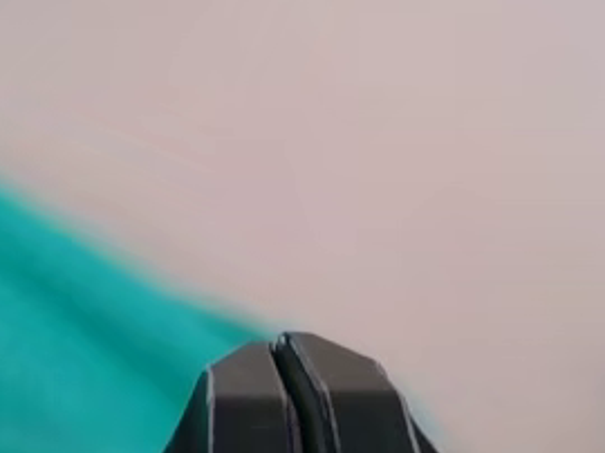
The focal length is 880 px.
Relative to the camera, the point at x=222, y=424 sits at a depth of 6.9 cm.
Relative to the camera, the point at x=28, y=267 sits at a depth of 21.8 cm.
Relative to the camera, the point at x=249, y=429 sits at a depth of 6.9 cm.
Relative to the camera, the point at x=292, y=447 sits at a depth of 6.8 cm.
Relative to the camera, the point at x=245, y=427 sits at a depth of 6.9 cm.
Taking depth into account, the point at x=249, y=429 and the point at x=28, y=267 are 16.4 cm apart.
